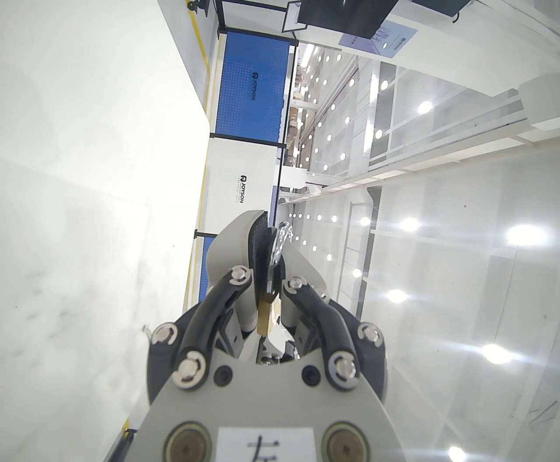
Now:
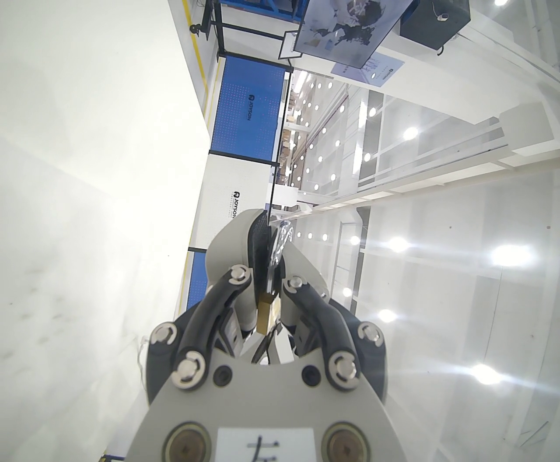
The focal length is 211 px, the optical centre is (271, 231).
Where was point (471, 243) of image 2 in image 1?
[486, 223]
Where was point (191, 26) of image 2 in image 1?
[189, 3]
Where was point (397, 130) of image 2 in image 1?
[410, 103]
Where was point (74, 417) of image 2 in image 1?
[88, 402]
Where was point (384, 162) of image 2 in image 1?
[396, 138]
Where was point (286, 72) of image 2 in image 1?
[291, 46]
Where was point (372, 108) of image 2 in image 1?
[384, 81]
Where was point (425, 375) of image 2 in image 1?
[434, 353]
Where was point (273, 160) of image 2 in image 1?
[279, 141]
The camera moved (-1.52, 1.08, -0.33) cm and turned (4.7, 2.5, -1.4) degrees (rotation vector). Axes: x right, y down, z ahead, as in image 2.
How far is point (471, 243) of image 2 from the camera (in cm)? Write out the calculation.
Match in image 1: (486, 223)
Lens distortion: too large to triangulate
Depth by eye ≈ 514.2 cm
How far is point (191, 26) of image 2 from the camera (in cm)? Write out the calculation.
Match in image 1: (189, 3)
Lens distortion: too large to triangulate
Depth by eye ≈ 167.1 cm
